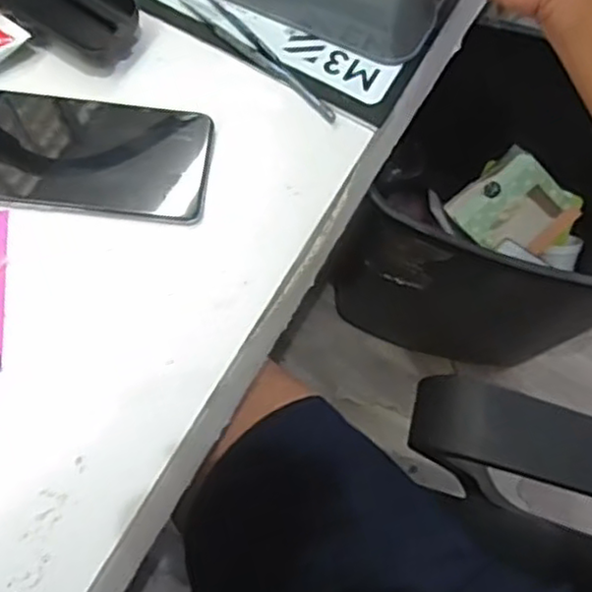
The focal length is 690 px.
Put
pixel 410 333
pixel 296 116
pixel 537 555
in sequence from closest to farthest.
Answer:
pixel 296 116 < pixel 537 555 < pixel 410 333

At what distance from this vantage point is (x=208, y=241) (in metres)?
0.398

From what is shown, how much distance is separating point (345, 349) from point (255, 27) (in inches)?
30.31

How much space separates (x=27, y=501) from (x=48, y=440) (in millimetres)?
31

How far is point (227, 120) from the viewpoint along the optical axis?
424 millimetres

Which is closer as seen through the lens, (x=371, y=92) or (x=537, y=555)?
(x=371, y=92)

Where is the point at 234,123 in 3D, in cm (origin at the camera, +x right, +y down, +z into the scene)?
(-3.8, -10.6, 42.4)

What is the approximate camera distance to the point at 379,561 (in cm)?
51.3

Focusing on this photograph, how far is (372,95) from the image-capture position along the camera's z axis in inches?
17.06

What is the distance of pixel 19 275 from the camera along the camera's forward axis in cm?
38.7

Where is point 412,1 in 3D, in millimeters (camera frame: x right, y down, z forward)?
(70, -177, 412)

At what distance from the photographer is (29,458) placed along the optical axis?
0.356 metres

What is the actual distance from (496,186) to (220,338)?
2.260 feet

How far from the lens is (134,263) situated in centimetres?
39.5

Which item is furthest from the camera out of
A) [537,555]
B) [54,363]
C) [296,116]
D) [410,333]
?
[410,333]

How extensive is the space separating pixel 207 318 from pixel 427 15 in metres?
0.237

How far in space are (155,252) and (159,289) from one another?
0.023 metres

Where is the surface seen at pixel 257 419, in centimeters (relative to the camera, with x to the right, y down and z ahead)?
(-3.3, 10.4, 58.5)

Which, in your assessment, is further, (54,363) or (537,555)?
(537,555)

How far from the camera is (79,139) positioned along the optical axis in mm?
804

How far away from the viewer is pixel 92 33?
443mm

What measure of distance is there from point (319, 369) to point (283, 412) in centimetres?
56.6
